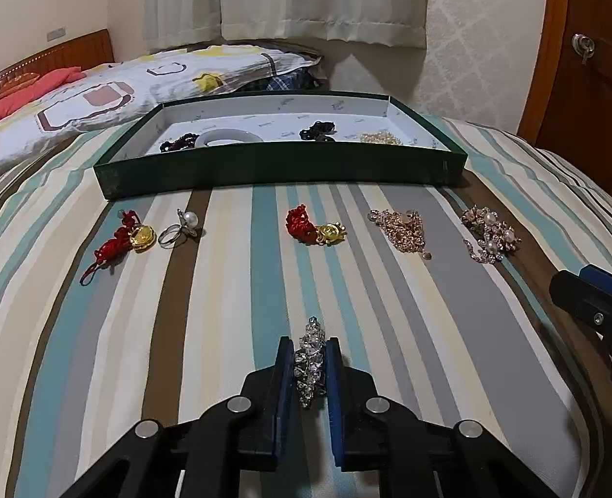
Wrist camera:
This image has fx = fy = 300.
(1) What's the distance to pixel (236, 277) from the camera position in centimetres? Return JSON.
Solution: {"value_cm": 16.1}
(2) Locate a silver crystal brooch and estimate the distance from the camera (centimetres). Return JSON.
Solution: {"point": [309, 366], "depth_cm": 11.6}
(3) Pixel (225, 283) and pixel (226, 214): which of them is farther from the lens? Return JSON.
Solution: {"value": "pixel (226, 214)"}
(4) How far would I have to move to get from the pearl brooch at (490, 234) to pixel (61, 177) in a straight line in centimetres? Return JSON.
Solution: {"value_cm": 43.8}
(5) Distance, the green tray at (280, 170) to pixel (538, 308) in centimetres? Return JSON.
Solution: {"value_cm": 21.3}
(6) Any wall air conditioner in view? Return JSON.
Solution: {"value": false}
